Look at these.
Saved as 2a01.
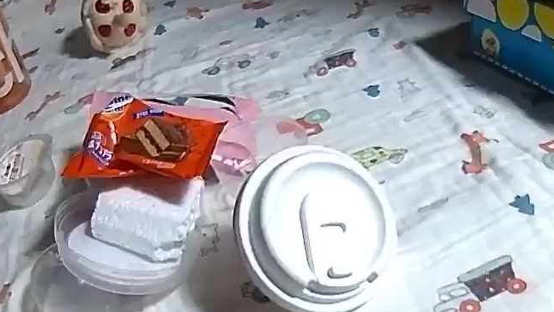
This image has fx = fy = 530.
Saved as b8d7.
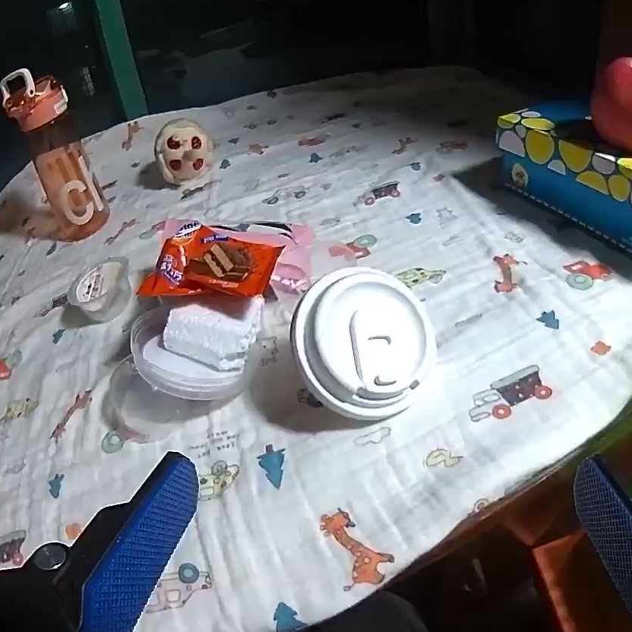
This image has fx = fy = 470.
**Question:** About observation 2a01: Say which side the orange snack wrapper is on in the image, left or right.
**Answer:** left

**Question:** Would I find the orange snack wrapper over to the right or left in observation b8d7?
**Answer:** left

